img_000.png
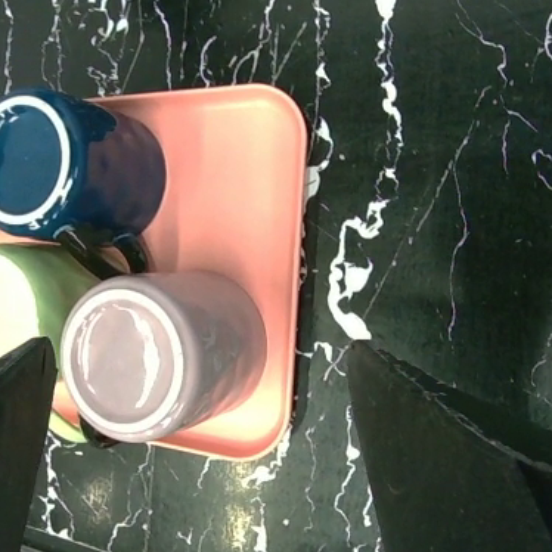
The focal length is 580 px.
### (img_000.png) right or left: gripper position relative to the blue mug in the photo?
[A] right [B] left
[A] right

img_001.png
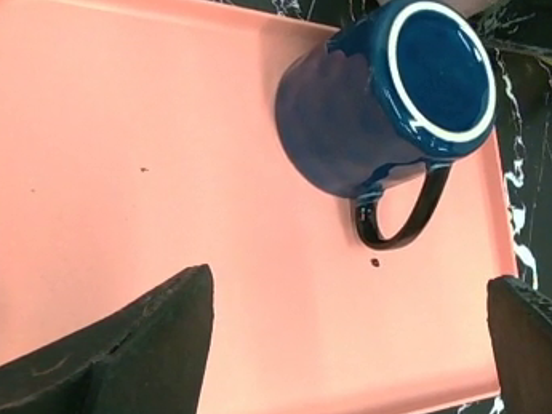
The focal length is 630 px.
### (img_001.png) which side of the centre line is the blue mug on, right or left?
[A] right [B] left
[A] right

